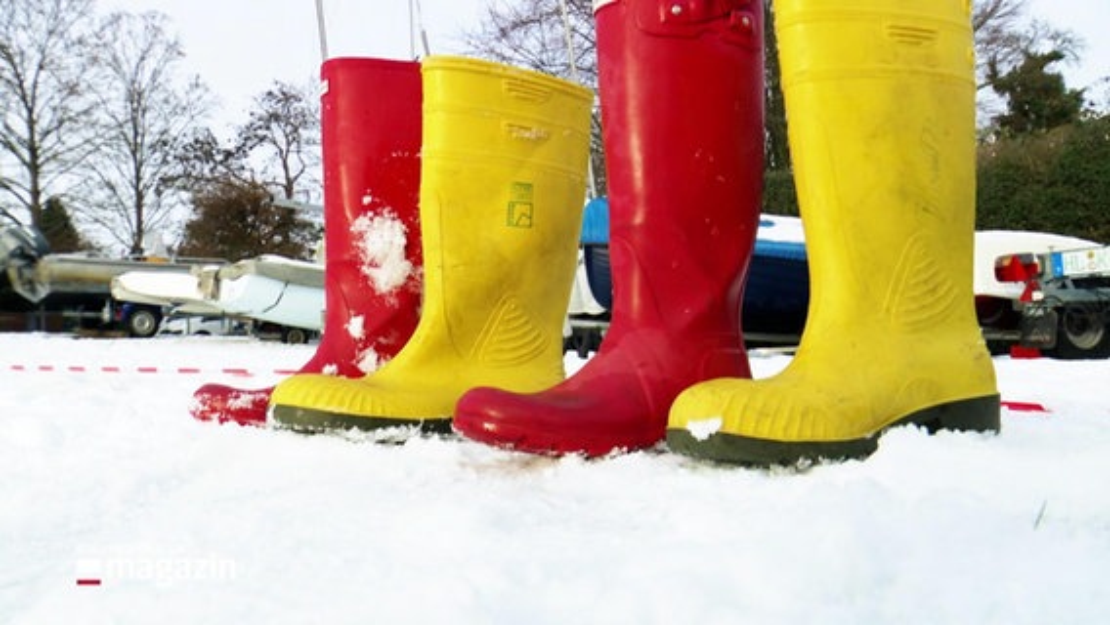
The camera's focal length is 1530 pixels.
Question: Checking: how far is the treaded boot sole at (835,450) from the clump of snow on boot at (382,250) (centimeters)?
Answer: 68.3cm

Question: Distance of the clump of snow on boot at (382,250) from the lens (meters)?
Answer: 1.688m

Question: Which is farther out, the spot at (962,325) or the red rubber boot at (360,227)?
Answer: The red rubber boot at (360,227)

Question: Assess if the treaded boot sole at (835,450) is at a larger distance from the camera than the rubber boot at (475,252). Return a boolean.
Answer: False

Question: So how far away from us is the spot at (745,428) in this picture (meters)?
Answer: 1.153m

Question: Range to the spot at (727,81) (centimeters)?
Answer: 133.4cm

